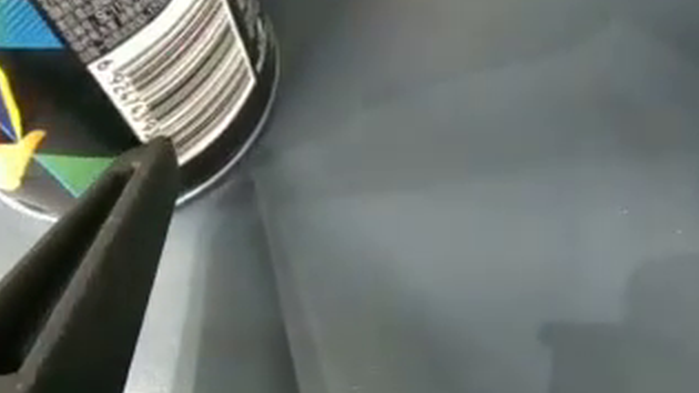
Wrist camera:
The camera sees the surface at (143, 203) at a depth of 11 cm.
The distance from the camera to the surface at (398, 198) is 14 cm.
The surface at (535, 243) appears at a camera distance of 13 cm.
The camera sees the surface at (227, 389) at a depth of 13 cm.
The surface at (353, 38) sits 15 cm from the camera.
